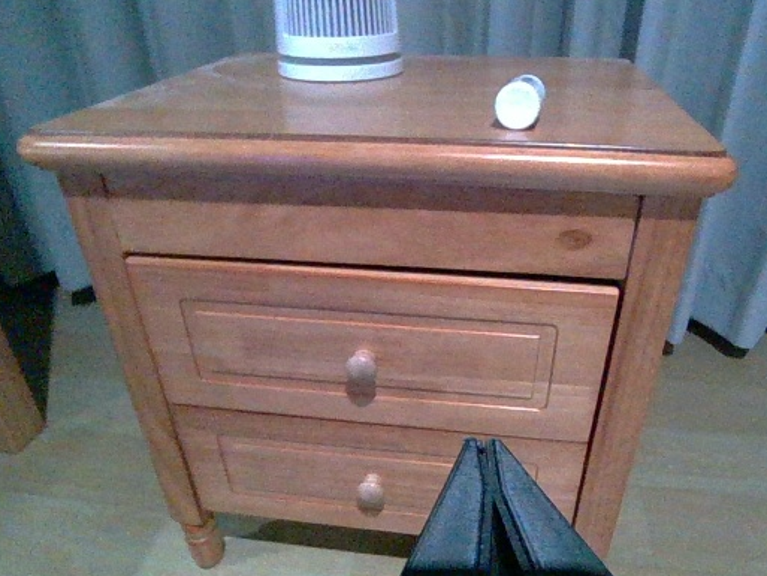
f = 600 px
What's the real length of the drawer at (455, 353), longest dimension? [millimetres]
End to end, the drawer at (455, 353) spans about 377 mm.
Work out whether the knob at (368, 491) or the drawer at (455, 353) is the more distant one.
Out of the knob at (368, 491) and the drawer at (455, 353), the one further from the camera is the knob.
